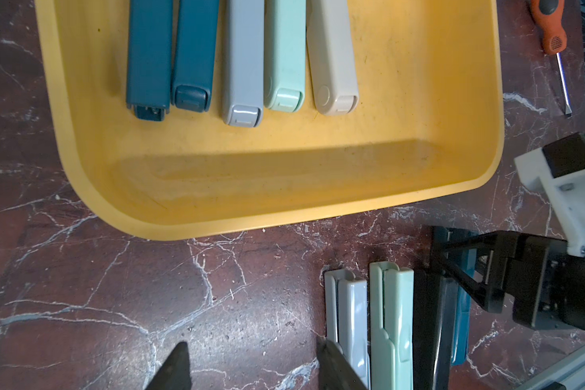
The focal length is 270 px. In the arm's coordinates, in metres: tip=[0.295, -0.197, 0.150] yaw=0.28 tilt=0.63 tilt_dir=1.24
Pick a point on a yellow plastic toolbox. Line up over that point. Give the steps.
Yellow plastic toolbox: pixel (186, 177)
Where the gripper would land: (190, 271)
Error right in the picture ≈ -0.004 m
Error up in the picture ≈ 0.072 m
Picture right, in the arm's axes = (cos(yaw), sin(yaw)) = (cos(0.28), sin(0.28)) = (0.961, 0.276)
Picture up, in the arm's axes = (-sin(yaw), cos(yaw)) = (-0.276, 0.961)
Move = error right × picture right + error up × picture up = -0.004 × (0.961, 0.276) + 0.072 × (-0.276, 0.961) = (-0.024, 0.068) m
New position = tip + move = (0.295, -0.197) + (-0.024, 0.068) = (0.271, -0.129) m
Length of the move = √((-0.024)² + 0.068²) = 0.072 m
Lined up before the move (within 0.02 m)? 0.072 ≥ 0.02, so no
